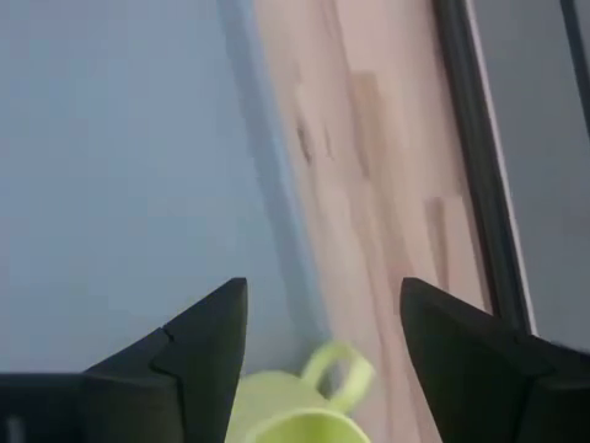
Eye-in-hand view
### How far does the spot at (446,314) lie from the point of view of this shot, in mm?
82 mm

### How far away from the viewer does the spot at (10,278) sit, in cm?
24.5 cm

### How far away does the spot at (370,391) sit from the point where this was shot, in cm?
31.5 cm

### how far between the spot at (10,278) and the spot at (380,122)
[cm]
29.1 cm

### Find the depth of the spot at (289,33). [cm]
31.7 cm

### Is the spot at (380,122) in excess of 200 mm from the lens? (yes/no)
Yes

